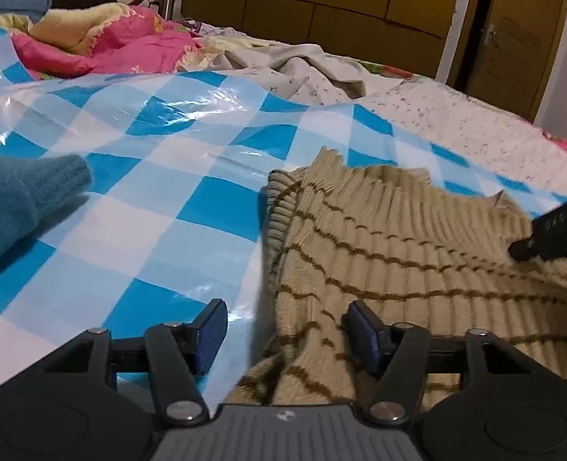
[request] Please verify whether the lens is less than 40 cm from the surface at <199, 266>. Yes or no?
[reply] yes
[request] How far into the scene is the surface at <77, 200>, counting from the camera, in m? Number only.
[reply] 0.198
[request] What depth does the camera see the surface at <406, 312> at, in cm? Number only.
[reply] 16.3
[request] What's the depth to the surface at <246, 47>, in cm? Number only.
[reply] 80.0
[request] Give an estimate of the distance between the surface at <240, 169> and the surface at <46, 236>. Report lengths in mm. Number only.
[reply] 154
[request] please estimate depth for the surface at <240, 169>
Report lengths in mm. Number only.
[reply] 268
